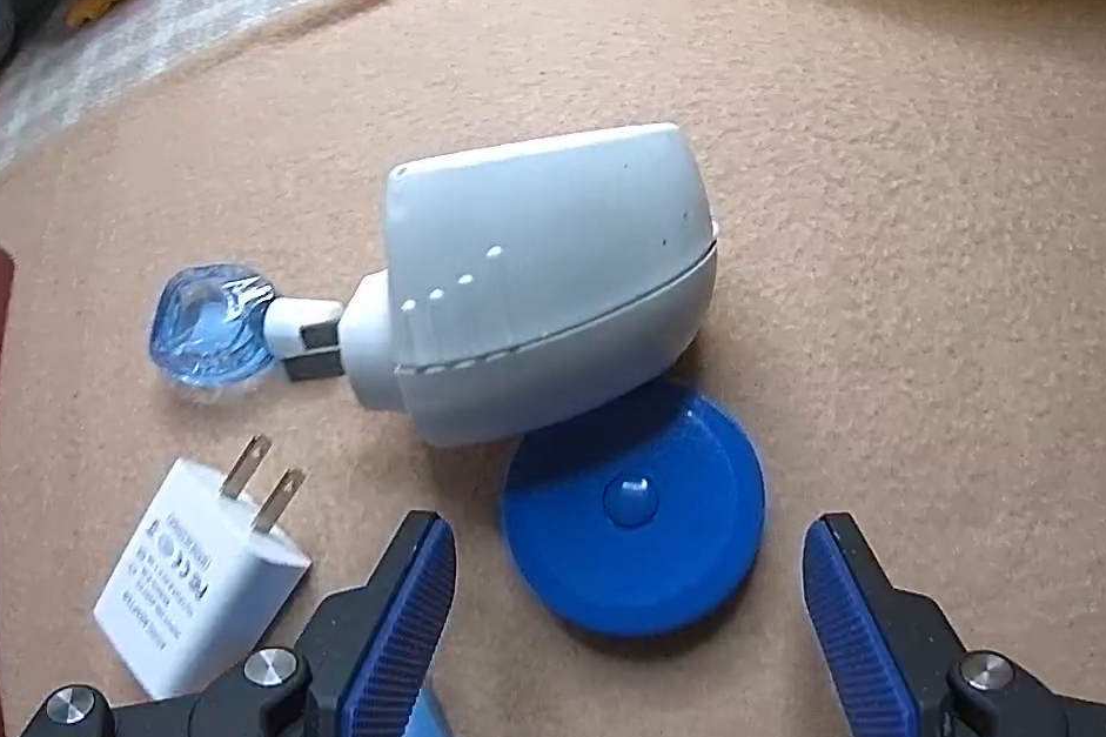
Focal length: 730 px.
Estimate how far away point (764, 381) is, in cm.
15.1
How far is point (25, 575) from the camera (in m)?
0.156
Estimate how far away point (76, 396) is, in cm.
17.5
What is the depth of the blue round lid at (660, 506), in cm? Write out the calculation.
True size ~ 5.0 cm
Edges: (517, 568), (758, 465)
Size in pixels = sqrt((758 - 517)**2 + (568 - 465)**2) = 262 px
Depth = focal length * true size / size in pixels = 730 * 5.0 / 262 = 13.9 cm
